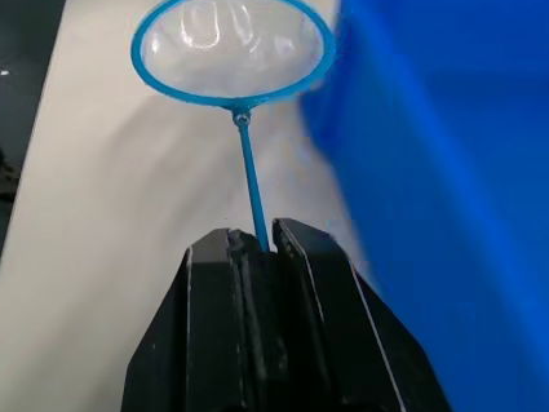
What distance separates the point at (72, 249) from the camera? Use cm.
From where the picture was taken, the point at (72, 249) is about 20.7 cm away.
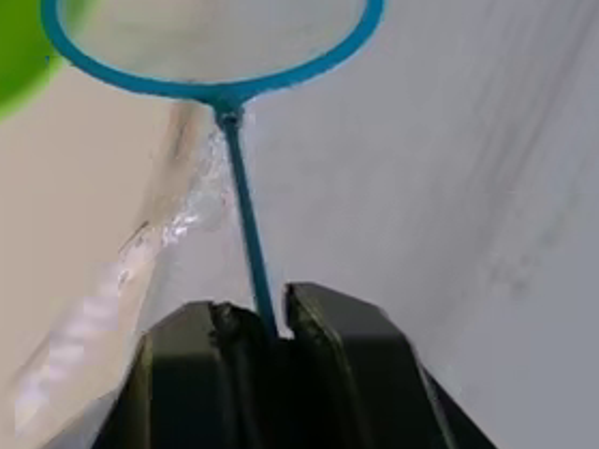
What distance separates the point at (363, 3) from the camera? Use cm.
From where the picture was taken, the point at (363, 3) is about 18.9 cm away.
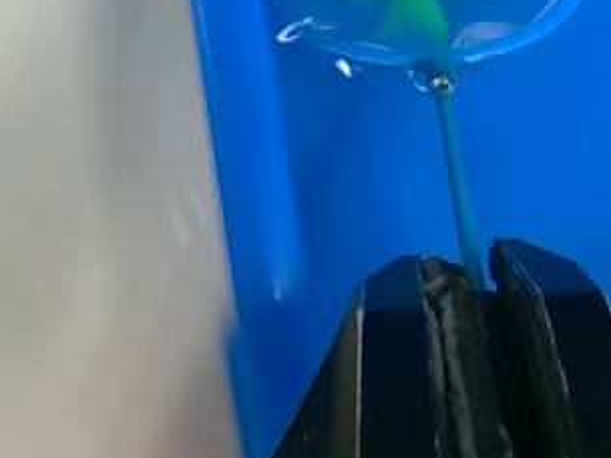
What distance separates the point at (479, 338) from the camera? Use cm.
From where the picture was taken, the point at (479, 338) is about 7.1 cm away.
